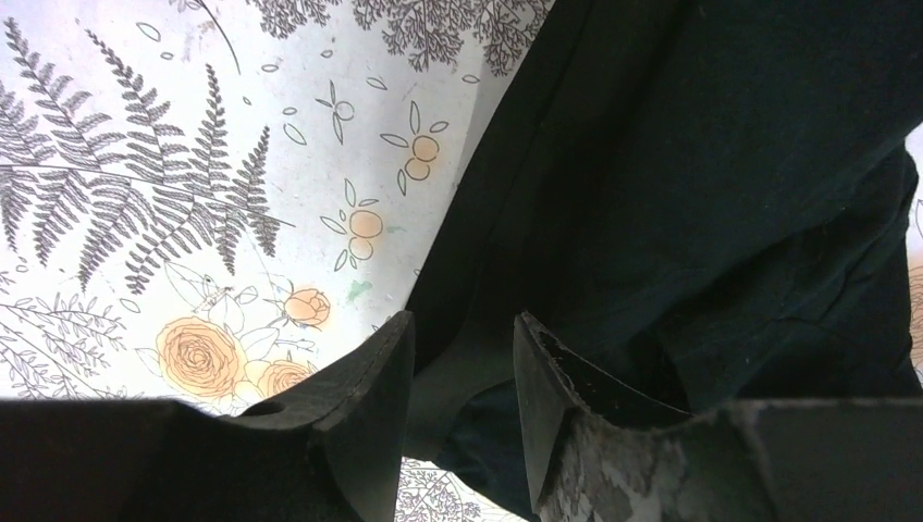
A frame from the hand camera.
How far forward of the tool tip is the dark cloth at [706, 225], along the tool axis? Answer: 29 mm
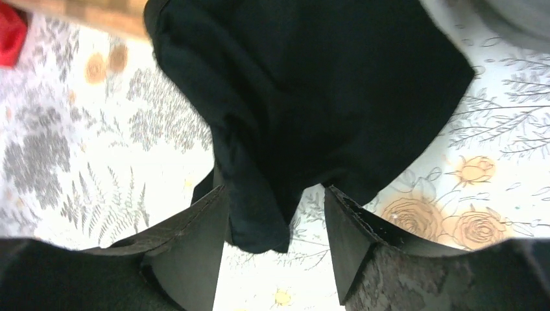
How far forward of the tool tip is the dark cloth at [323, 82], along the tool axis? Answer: 81 mm
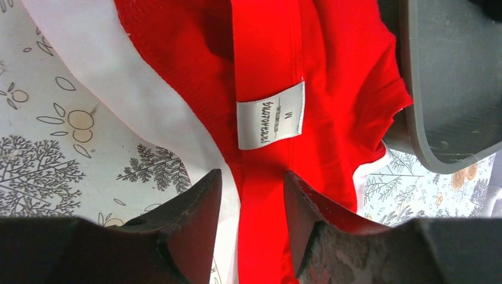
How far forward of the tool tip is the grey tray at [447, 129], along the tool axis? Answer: 114 mm
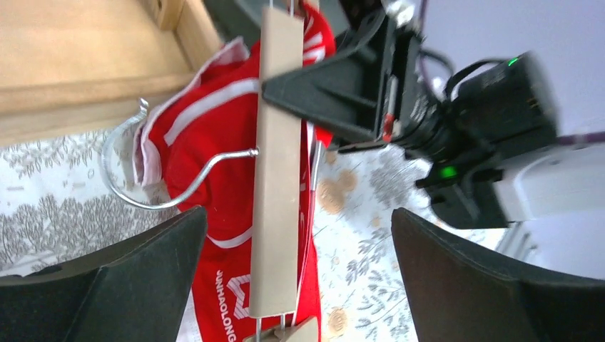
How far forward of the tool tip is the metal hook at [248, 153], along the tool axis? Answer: 44 mm
